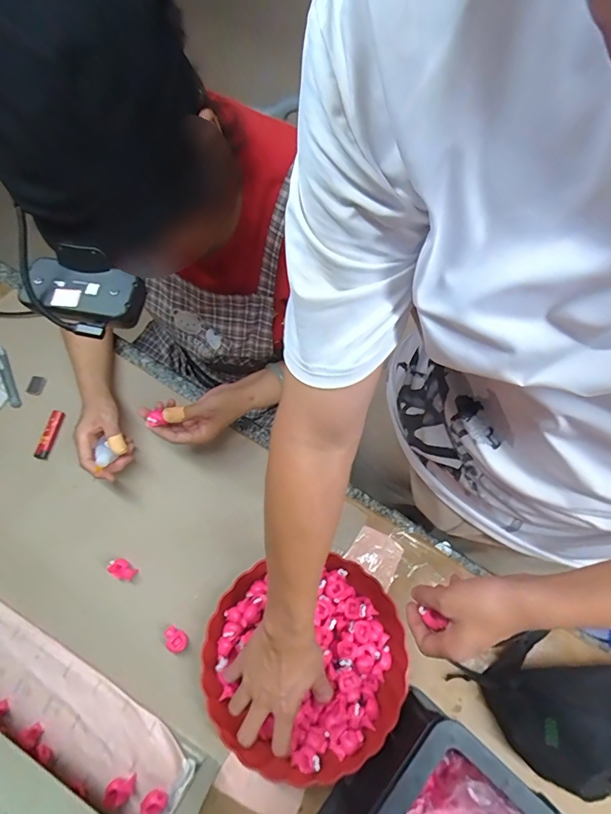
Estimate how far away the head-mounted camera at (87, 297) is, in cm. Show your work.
Edge pixels: (29, 278), (145, 300)
Real size ≈ 10.3 cm
Apparent size = √((145 - 29)² + (300 - 278)²) = 118 px
Focal length ≈ 430 px
Distance from the camera = focal length × real size / apparent size = 430 × 10.3 / 118 = 37.5 cm
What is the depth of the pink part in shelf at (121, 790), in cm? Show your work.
Edge pixels: (132, 773), (107, 810)
Real size ≈ 5.1 cm
Apparent size = √((132 - 107)² + (810 - 773)²) = 45 px
Distance from the camera = focal length × real size / apparent size = 430 × 5.1 / 45 = 48.7 cm
